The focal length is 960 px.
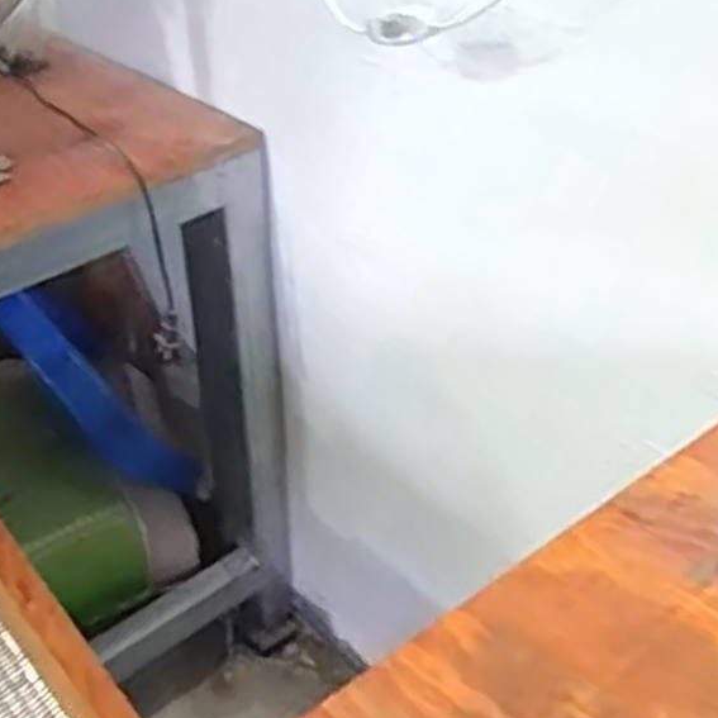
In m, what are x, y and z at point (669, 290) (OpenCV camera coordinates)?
(0.265, -0.063, 0.885)

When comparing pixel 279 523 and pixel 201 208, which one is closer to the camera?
pixel 201 208

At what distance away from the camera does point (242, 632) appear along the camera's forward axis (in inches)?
50.90

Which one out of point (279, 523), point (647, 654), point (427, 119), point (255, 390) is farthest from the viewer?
point (279, 523)

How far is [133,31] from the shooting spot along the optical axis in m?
1.237

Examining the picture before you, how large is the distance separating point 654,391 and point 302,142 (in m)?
0.404

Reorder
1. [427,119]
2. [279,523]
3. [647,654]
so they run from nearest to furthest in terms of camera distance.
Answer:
[647,654] → [427,119] → [279,523]

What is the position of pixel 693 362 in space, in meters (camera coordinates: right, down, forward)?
(0.289, -0.001, 0.908)

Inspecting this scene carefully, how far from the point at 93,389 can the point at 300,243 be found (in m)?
0.394

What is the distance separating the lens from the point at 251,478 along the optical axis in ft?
3.936

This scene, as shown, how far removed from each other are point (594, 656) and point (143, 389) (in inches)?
33.66

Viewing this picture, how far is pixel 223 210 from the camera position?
3.089 ft

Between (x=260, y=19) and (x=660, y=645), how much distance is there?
0.635m

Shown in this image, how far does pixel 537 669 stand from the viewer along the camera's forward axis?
446mm

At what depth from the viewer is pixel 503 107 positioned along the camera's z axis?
812 millimetres

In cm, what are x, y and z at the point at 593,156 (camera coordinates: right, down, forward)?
(19.1, -17.0, 82.3)

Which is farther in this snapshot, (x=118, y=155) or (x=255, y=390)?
(x=255, y=390)

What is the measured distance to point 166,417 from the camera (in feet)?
4.037

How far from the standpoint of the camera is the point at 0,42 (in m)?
1.111

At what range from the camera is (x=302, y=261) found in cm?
103.1

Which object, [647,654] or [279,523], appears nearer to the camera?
[647,654]

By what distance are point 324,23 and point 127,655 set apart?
0.793 m

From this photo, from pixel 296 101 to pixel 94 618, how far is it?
68.8cm
